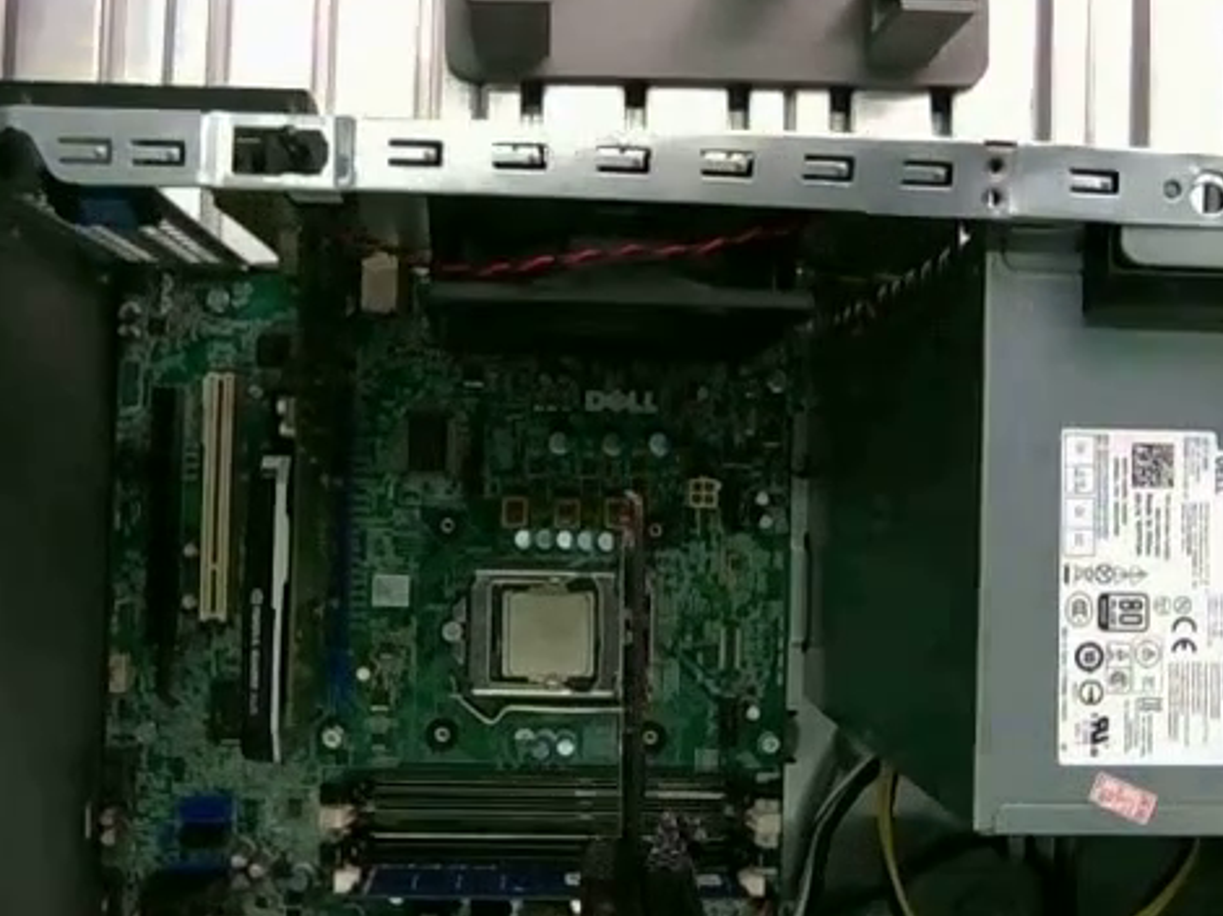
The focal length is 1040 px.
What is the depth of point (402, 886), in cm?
34.8
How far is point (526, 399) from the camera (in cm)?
37.3
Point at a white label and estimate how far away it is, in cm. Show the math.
Location: (1151, 495)
Edge pixels: (1146, 764), (1150, 431)
Span in pixels = √((1150 − 1146)² + (764 − 431)²) = 333 px
Actual span ≈ 7.7 cm
Depth = focal length × actual span / span in pixels = 1040 × 7.7 / 333 = 24.0 cm
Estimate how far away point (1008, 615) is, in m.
0.236
